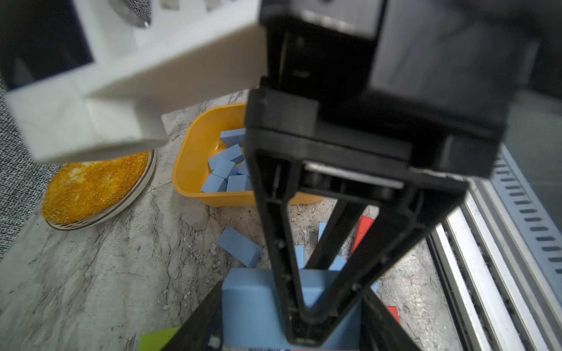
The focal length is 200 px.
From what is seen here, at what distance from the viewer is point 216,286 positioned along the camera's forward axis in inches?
3.50

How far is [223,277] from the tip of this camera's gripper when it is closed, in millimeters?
194

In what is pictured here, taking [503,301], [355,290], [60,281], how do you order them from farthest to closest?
[60,281], [503,301], [355,290]

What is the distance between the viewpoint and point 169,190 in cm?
33.6

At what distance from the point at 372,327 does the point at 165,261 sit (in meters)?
0.30

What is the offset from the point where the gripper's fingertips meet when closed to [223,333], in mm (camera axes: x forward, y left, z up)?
(-6, 29, -16)

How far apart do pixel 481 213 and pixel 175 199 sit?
1.424 feet

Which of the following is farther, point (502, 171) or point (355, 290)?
point (502, 171)

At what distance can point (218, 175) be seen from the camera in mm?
297

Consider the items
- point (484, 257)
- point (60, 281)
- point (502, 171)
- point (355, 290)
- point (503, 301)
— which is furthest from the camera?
point (60, 281)

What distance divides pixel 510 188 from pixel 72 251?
2.090 ft

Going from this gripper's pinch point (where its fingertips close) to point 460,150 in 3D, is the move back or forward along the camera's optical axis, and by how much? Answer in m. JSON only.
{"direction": "back", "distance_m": 0.049}

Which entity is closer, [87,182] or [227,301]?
[227,301]

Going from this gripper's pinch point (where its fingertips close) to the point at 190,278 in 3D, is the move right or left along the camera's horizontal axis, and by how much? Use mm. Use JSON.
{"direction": "left", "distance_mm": 129}

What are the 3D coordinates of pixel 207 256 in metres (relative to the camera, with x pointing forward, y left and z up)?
(0.274, 0.111, -0.101)

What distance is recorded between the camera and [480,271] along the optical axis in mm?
217

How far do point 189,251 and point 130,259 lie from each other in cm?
9.3

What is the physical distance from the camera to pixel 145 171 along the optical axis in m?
0.34

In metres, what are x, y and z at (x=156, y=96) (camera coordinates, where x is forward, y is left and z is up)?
(0.060, 0.040, 0.024)

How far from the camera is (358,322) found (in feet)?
0.27

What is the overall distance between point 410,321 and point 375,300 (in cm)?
18.5

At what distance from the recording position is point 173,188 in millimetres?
337

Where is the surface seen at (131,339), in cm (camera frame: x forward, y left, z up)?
(24.0, 19.1, -18.5)

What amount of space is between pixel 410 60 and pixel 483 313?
0.28 meters

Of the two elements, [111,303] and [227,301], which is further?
[111,303]

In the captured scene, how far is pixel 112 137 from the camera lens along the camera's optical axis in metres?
0.06

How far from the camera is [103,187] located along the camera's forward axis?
306 mm
